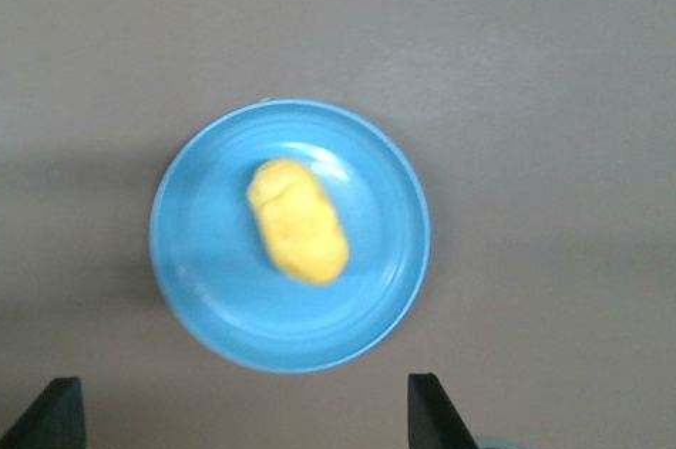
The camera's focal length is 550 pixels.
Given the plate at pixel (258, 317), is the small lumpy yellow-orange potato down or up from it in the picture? up
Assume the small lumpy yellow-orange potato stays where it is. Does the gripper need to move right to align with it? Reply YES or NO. YES
